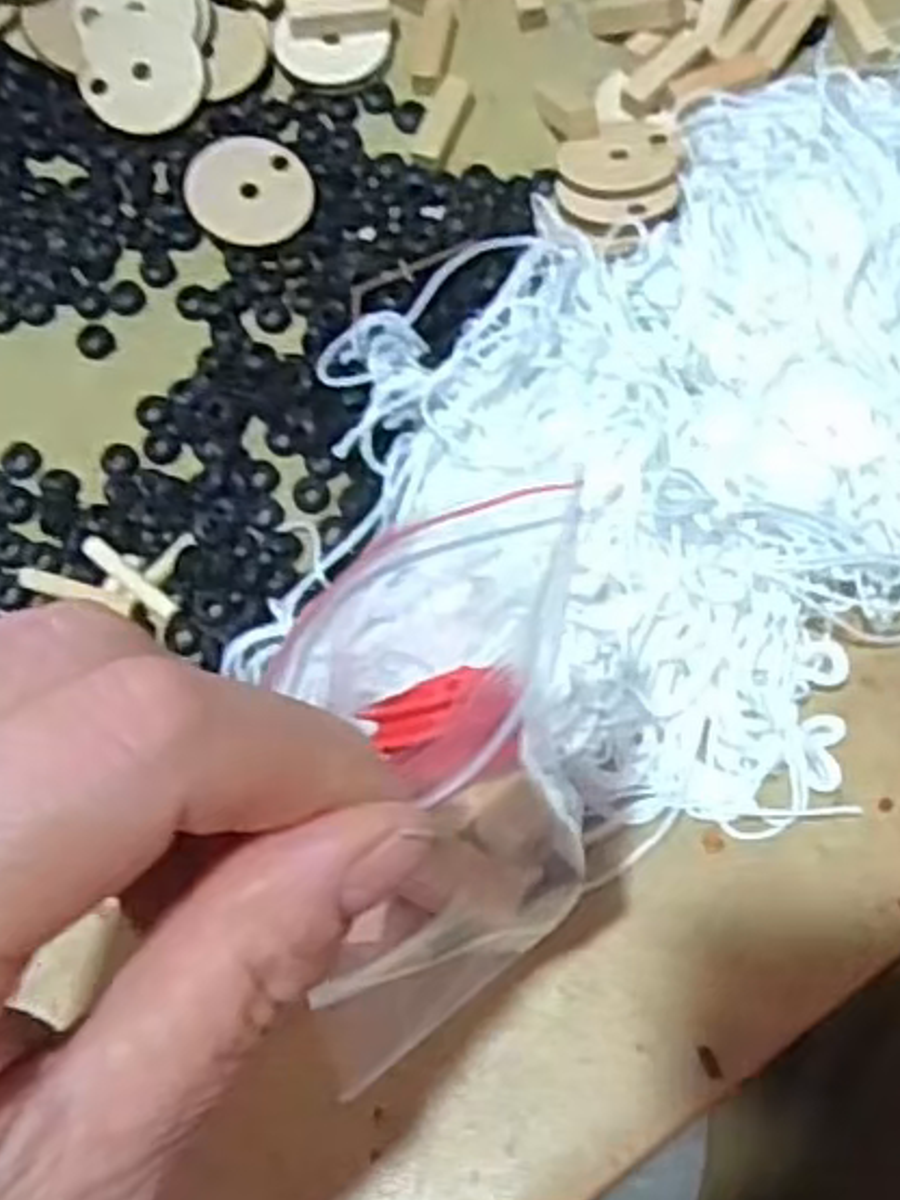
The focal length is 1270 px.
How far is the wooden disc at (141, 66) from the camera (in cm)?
36.5
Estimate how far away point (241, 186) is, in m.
0.359
